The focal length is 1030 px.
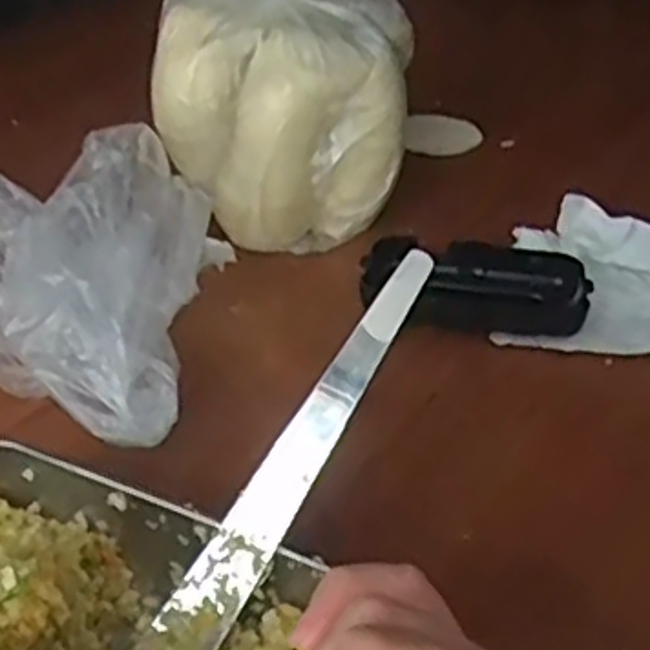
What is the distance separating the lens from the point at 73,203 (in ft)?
1.537

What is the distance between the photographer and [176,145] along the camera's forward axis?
576 millimetres

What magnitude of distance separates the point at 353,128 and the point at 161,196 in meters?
0.120

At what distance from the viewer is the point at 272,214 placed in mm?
554

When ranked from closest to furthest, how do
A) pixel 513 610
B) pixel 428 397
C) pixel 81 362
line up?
pixel 513 610
pixel 81 362
pixel 428 397

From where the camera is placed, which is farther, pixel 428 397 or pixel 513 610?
pixel 428 397

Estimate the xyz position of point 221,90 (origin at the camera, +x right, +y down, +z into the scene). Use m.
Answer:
(-0.054, -0.123, 0.541)

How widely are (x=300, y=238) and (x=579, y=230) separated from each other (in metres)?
0.153

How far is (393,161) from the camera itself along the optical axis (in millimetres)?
559

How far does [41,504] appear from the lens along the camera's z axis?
15.60 inches

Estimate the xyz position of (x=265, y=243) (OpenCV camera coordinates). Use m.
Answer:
(-0.033, -0.045, 0.570)

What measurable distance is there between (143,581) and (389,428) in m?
0.150

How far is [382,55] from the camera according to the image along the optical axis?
1.788ft

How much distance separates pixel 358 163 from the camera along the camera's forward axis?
0.554 meters

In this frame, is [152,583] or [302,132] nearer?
[152,583]

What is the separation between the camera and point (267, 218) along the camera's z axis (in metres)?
0.556

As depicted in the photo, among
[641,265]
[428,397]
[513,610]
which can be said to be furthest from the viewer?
[641,265]

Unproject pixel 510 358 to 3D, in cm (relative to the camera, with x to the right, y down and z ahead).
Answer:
(9.0, 1.7, 50.4)

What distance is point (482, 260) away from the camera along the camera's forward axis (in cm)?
54.0

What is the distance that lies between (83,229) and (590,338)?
0.248 metres

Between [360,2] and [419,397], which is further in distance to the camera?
[360,2]

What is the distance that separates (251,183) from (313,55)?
74 mm

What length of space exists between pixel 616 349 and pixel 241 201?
210 millimetres
